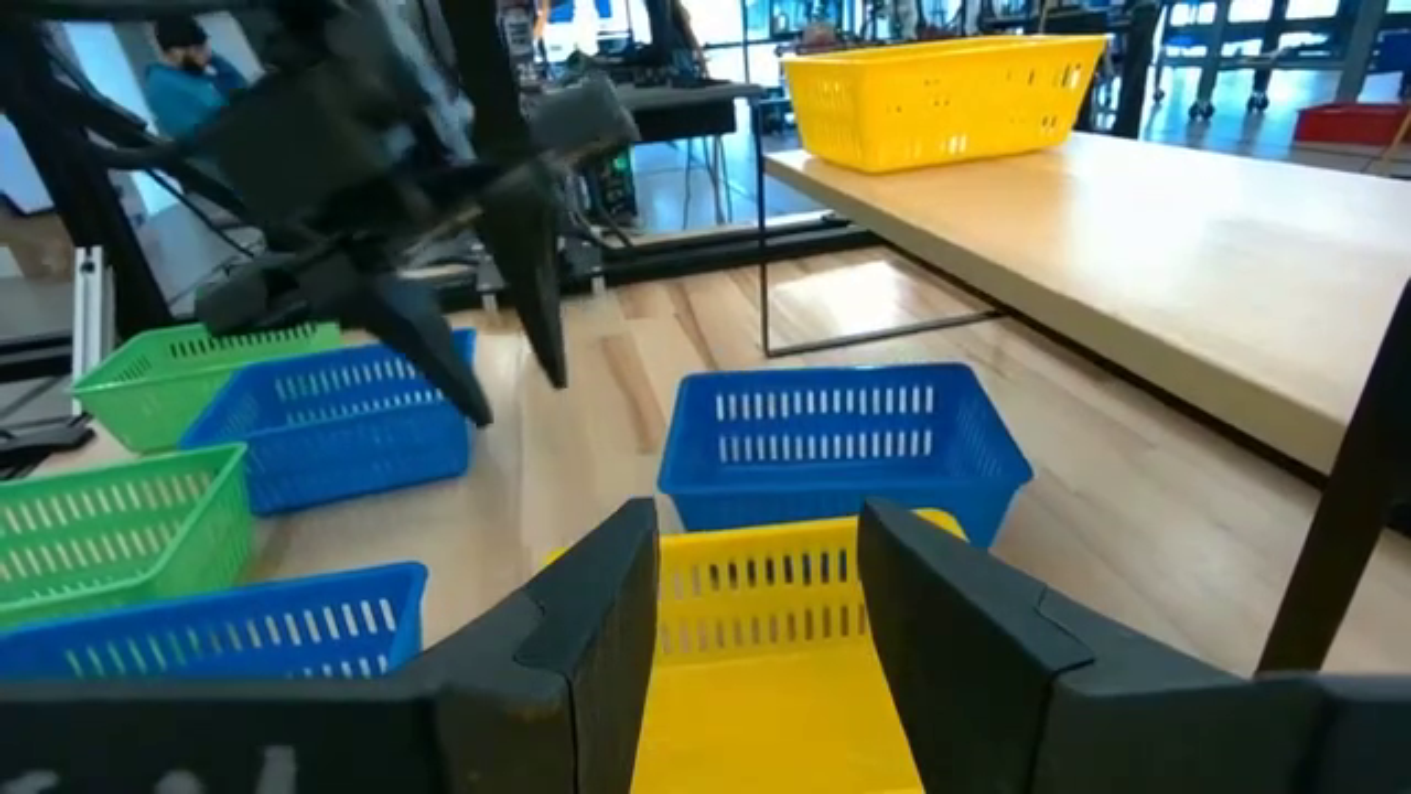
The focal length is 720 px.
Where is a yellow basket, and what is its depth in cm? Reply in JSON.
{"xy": [933, 102], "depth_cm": 37.6}
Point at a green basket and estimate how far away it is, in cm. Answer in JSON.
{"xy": [124, 532], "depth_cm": 36.6}
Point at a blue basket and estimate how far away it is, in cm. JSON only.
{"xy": [356, 431], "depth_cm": 39.5}
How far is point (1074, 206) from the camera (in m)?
0.297
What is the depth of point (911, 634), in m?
0.087
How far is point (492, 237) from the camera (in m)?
0.269
